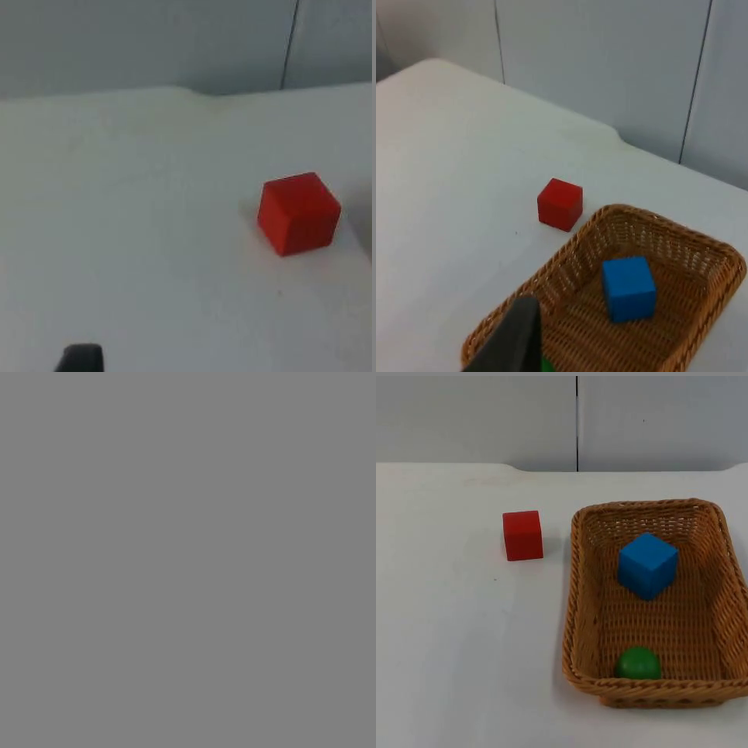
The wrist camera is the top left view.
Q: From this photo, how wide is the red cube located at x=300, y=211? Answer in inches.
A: 3.0 in
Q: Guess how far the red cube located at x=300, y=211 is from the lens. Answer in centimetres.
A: 58.8 cm
